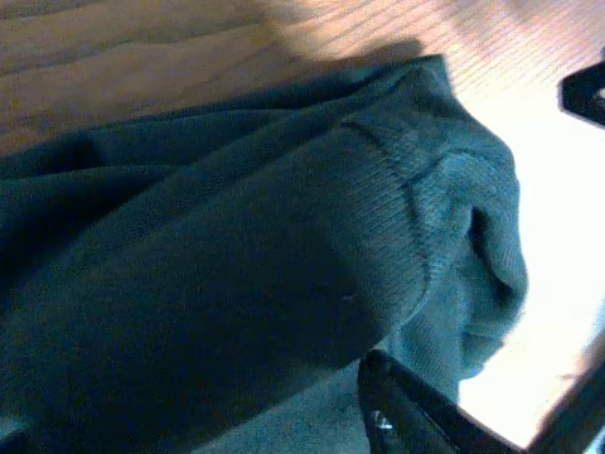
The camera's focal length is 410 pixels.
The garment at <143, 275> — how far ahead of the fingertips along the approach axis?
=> 0.9 cm
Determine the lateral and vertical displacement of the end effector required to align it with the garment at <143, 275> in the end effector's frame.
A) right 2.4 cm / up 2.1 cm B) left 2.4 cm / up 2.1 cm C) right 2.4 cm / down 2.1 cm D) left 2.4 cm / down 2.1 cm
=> B
